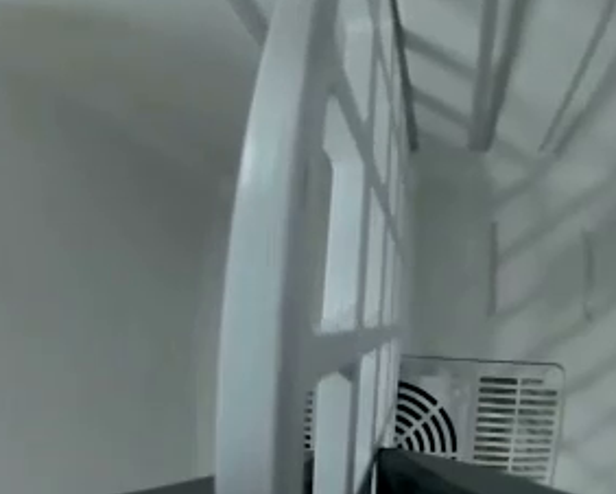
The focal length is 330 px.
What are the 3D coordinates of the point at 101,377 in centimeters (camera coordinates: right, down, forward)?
(-11.2, 6.5, 15.8)

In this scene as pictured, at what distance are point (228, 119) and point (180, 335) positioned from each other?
13.9 cm

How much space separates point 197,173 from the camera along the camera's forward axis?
8.89 inches

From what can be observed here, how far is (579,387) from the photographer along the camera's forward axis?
0.441 feet

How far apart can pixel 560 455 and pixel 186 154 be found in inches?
11.48

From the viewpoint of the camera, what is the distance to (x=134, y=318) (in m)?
0.183

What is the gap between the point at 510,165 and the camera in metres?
0.174

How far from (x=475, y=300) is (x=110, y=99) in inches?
8.58

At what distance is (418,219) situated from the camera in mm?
186

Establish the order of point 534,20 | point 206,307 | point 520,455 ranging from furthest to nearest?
point 206,307 → point 520,455 → point 534,20

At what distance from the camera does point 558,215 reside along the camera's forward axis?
0.521ft

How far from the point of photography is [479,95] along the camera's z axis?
137 millimetres

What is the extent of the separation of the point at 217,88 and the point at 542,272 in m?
0.196

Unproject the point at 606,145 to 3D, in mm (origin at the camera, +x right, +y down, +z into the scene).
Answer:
(162, -64, 138)

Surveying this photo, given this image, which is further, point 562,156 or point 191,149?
point 191,149

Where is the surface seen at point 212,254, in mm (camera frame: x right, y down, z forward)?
(-67, 5, 235)

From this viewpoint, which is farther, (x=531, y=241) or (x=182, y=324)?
(x=182, y=324)

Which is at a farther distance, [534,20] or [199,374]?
[199,374]

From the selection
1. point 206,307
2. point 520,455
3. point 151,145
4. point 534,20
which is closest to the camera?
point 534,20

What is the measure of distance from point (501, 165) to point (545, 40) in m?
0.088

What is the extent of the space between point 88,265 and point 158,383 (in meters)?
0.085

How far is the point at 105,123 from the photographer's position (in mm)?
162

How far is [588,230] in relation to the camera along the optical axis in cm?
15.0
